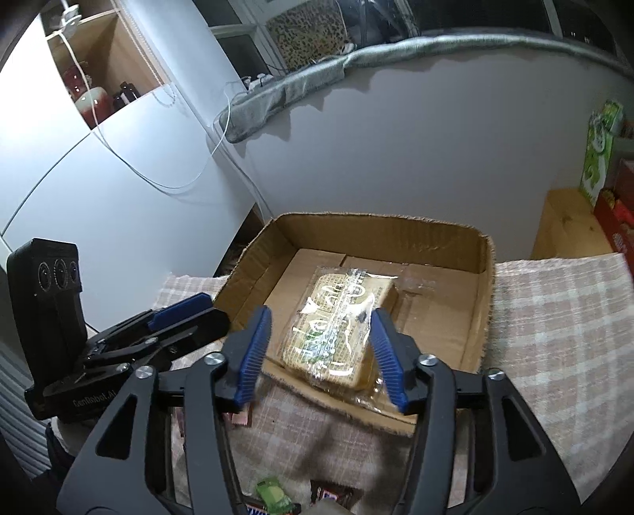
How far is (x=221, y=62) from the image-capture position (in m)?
0.646

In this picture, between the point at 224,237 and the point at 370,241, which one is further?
the point at 224,237

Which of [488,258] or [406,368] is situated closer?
[406,368]

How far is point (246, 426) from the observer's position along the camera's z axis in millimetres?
203

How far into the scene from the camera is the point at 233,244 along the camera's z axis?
0.851 metres

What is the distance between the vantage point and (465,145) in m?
0.479

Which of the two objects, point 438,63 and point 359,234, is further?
point 438,63

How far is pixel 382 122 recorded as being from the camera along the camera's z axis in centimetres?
51.1

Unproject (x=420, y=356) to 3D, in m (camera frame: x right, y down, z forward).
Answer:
(0.037, 0.039, 0.077)

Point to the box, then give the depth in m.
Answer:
(380,230), 0.244 m

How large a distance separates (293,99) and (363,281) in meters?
0.506

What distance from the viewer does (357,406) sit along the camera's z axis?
0.564 feet

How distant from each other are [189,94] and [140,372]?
776 millimetres

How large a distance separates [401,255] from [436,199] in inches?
18.59

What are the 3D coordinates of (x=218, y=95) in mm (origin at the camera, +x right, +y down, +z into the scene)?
(-333, -523, 654)

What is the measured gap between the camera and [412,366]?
7.4cm

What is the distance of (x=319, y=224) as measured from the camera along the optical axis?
0.287m

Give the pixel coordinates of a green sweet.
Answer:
[274, 495]

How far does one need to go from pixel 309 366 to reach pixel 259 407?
0.090 metres

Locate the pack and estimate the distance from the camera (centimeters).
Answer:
[339, 337], 19.8 centimeters
